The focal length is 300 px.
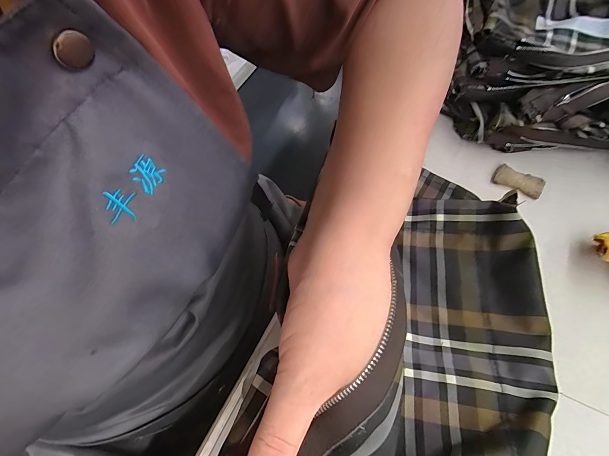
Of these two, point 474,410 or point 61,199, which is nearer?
point 61,199

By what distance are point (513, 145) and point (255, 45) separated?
31.2 cm

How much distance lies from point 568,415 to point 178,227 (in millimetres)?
309

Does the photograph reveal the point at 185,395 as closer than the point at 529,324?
No

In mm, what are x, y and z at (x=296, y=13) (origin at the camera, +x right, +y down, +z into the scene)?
(-5, -132, 184)

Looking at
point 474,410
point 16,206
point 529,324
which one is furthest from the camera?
point 529,324

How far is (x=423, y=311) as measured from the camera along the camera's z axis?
250mm

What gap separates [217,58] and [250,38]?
0.038 m

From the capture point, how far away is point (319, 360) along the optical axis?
124 millimetres

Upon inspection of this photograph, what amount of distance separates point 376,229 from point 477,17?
1.112 feet

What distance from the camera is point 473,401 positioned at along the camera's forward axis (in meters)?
0.207

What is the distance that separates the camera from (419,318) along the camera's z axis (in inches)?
9.76

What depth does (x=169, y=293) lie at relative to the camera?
18.1 centimetres

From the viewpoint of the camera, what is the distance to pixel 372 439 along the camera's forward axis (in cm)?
13.4

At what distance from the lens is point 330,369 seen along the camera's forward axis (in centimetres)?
12.5

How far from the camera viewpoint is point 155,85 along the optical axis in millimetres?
149

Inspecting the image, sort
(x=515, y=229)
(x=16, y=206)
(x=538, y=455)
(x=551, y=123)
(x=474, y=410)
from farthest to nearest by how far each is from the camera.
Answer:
(x=551, y=123)
(x=515, y=229)
(x=474, y=410)
(x=538, y=455)
(x=16, y=206)

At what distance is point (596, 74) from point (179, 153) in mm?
445

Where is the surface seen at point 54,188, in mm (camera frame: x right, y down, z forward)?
(-116, -18, 138)

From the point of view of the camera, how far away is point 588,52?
338mm

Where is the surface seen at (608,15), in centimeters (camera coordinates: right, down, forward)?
(35.9, -25.1, 35.2)

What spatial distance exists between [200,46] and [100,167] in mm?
84

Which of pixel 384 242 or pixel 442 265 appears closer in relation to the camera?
pixel 384 242
